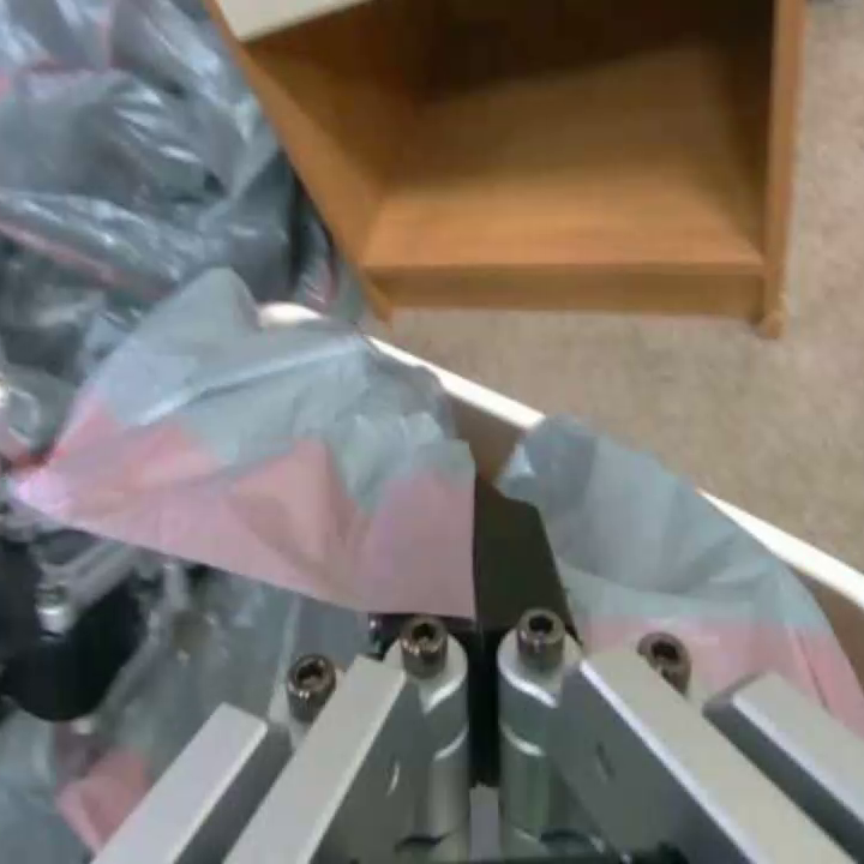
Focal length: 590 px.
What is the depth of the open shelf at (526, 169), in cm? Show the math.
Physical size ≈ 40.7 cm
Endpoints: (298, 169), (795, 169)
Apparent size = 795 - 298 = 497 px
Distance from the camera = focal length * physical size / apparent size = 590 * 40.7 / 497 = 48.3 cm
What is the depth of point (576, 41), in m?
0.620
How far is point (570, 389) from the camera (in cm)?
54.9
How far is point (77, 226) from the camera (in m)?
0.569
